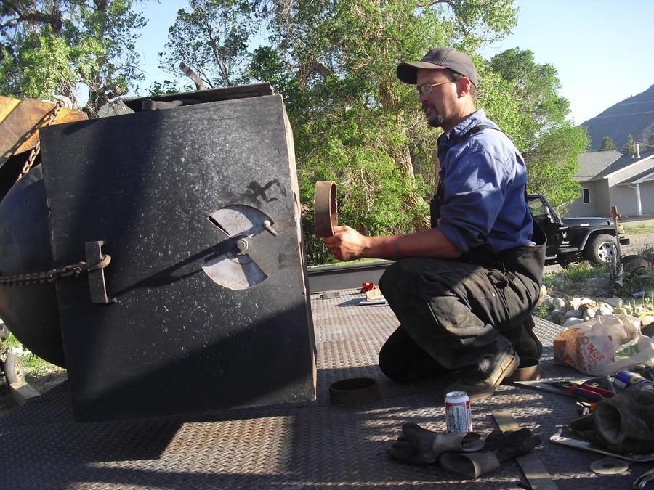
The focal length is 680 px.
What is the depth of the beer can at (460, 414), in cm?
182.8
